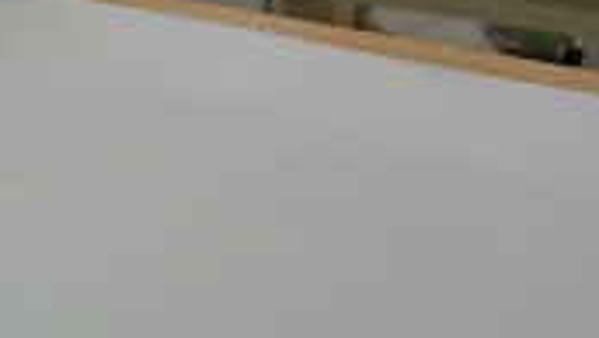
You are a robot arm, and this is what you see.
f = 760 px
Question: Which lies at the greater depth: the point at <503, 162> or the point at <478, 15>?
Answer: Checking the point at <503, 162> against the point at <478, 15>, the farther from the camera turns out to be the point at <478, 15>.

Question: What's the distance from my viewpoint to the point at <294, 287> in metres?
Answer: The image puts the point at <294, 287> at a depth of 0.268 metres.

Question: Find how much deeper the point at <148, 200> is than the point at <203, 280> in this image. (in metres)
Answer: Measured from the camera, the point at <148, 200> sits behind the point at <203, 280> by 0.041 metres.

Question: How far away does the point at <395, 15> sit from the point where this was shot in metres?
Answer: The point at <395, 15> sits 1.926 metres from the camera.

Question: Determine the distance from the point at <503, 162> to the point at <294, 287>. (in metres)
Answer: The point at <503, 162> and the point at <294, 287> sit about 0.136 metres from each other.

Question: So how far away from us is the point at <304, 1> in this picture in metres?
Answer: The distance between the lens and the point at <304, 1> is 1.674 metres.

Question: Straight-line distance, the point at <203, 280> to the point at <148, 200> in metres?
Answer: The real-world distance between the point at <203, 280> and the point at <148, 200> is approximately 0.056 metres.

